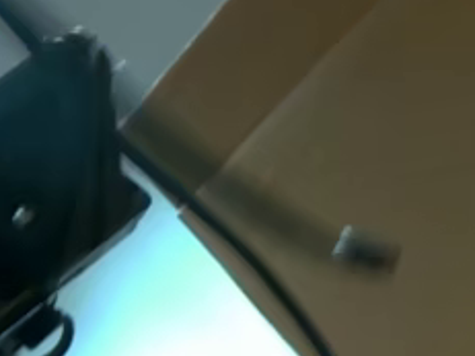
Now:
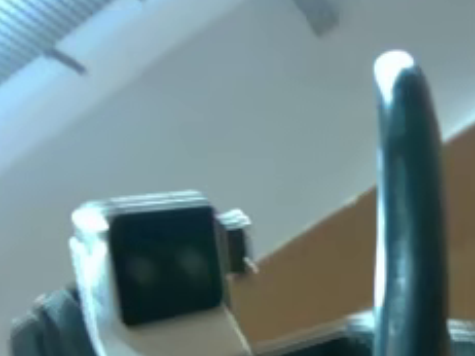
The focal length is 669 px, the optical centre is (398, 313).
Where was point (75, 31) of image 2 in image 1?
out of view
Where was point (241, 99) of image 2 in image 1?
out of view
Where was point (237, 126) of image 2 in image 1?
out of view
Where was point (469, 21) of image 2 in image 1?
out of view
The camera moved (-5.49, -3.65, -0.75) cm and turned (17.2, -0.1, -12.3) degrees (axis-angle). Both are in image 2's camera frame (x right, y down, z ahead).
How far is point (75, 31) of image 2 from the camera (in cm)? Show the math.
Same point in image 1: out of view, so can't triangulate
Depth ≈ 224.4 cm
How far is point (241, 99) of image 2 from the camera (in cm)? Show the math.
Same point in image 1: out of view, so can't triangulate
Depth ≈ 259.8 cm
